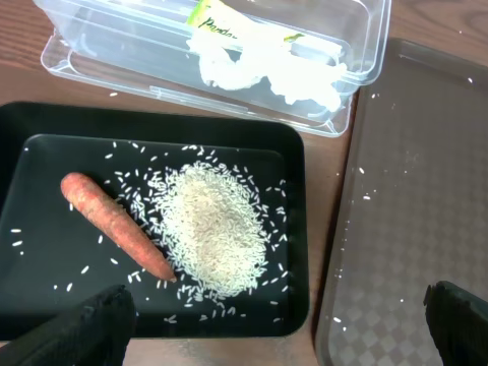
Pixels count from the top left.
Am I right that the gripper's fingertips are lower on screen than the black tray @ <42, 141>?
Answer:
Yes
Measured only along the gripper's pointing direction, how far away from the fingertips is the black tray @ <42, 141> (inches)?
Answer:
8.8 in
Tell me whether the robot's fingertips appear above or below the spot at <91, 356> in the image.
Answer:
Above
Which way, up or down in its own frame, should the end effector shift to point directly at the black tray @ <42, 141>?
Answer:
Down
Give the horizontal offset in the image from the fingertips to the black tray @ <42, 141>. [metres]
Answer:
Left by 0.222 m
